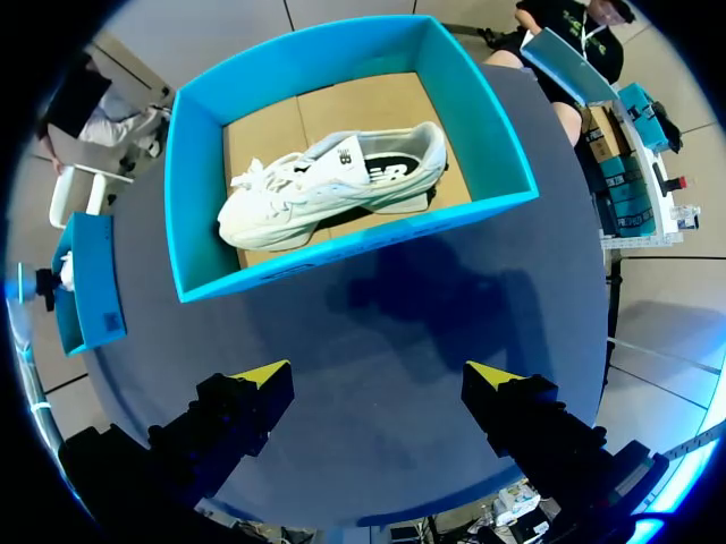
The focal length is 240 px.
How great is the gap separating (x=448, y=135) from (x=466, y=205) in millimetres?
203

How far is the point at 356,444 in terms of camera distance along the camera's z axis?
1.105ft

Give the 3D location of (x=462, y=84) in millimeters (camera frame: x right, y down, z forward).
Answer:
(106, -246, 212)

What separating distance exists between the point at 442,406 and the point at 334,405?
17.4cm

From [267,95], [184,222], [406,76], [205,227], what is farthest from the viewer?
[406,76]

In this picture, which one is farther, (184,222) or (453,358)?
(453,358)

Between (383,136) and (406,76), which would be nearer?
(383,136)

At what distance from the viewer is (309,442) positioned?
1.094 ft

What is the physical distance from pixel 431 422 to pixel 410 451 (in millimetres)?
76

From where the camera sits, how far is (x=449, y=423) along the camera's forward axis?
341 mm

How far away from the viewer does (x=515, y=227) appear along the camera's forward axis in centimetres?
32.8

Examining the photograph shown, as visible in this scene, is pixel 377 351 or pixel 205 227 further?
pixel 377 351

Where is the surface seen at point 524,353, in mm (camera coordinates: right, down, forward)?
(250, 127, 339)

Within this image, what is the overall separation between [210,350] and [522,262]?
53.5cm

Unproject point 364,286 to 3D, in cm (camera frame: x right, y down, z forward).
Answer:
(-1.9, 1.0, 32.3)

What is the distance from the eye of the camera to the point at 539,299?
336 millimetres

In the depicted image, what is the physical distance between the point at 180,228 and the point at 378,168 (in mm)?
243

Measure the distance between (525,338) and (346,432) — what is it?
33.8 centimetres

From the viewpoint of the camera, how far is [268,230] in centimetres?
24.5

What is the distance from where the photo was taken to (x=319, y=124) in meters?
0.303

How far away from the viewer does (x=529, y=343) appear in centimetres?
33.9

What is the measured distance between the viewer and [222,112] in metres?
0.255

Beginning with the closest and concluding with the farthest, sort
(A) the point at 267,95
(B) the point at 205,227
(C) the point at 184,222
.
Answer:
(C) the point at 184,222 < (B) the point at 205,227 < (A) the point at 267,95
